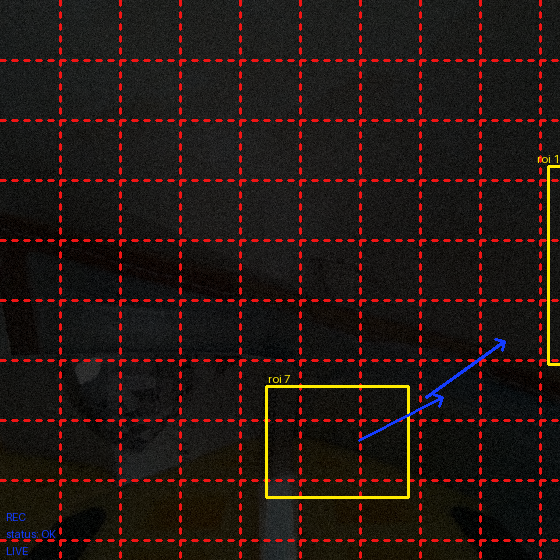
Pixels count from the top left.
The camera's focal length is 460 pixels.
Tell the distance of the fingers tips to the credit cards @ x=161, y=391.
About 2.8 centimetres straight-line.
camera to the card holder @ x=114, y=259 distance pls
Close to 8.9 centimetres.
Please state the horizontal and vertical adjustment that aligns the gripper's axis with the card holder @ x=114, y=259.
Jog 3.2 centimetres to the left and 3.8 centimetres up.
